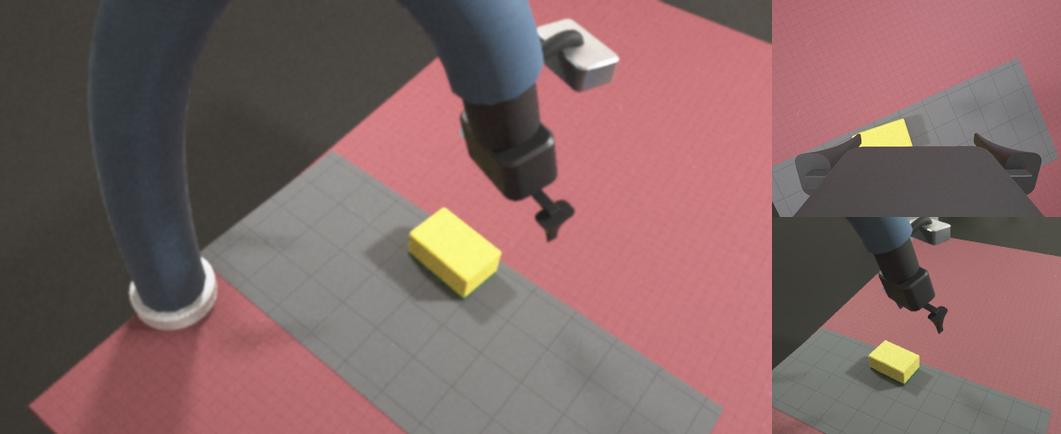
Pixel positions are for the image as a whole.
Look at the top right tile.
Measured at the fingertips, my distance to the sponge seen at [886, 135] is 0.114 metres.
